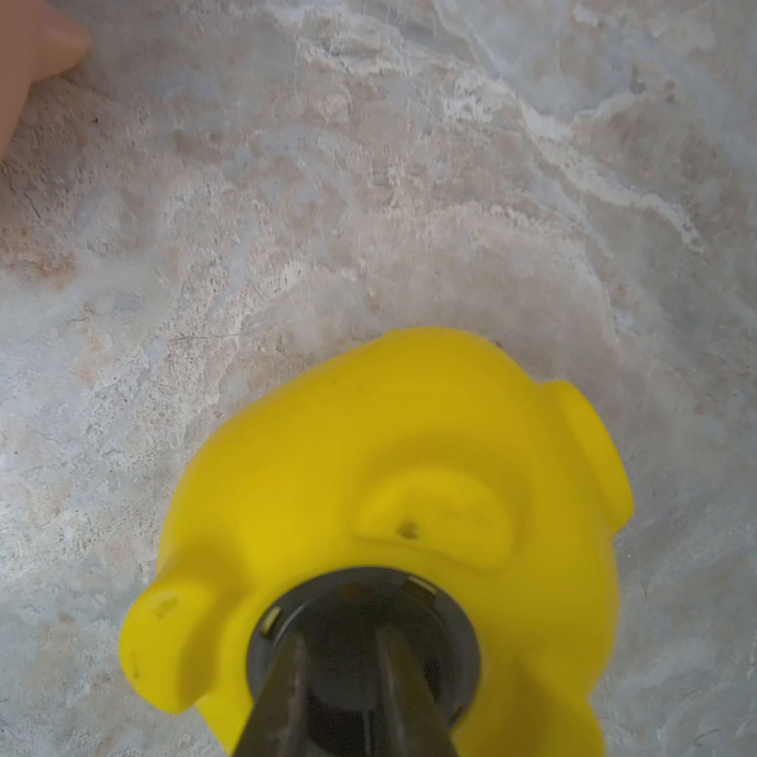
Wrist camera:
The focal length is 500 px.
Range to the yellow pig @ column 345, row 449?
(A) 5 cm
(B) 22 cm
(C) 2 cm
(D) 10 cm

(D) 10 cm

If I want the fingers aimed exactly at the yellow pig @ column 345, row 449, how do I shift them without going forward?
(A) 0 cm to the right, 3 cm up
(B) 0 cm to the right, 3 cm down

(A) 0 cm to the right, 3 cm up

